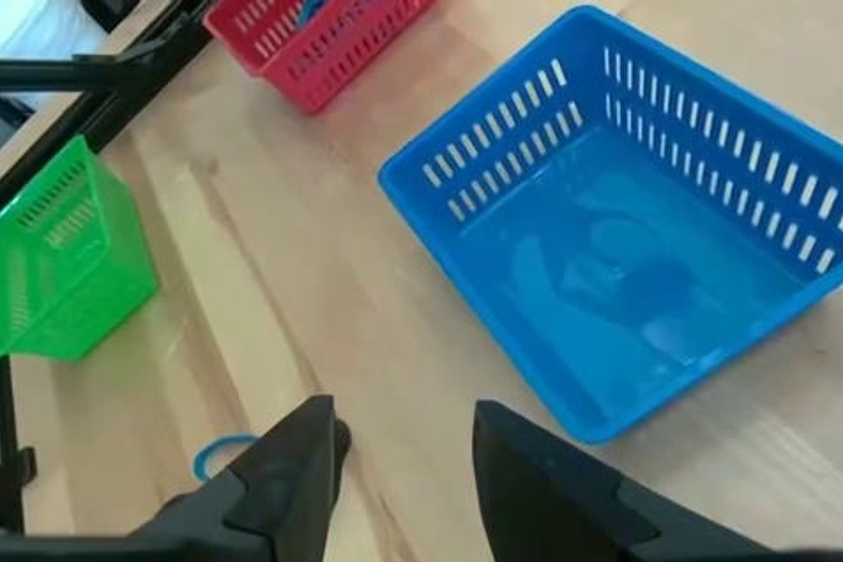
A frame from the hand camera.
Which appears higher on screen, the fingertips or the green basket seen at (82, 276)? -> The green basket seen at (82, 276) is higher in the picture.
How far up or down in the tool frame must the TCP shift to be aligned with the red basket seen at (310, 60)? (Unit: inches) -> Go 3.3 in up.
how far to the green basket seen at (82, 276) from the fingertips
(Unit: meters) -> That's about 0.315 m.
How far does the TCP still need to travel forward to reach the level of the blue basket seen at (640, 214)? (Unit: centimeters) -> Estimated 15.3 cm.
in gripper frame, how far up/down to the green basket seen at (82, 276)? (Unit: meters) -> It's 0.044 m down in the gripper's frame.
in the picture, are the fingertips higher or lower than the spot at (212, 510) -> In the picture, the fingertips appear higher than the spot at (212, 510).
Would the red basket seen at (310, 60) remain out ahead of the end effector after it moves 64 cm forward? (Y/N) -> N
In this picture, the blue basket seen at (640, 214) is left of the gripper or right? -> Pretty sure it's right.
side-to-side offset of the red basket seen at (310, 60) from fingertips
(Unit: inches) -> Maybe 1.5 in left.
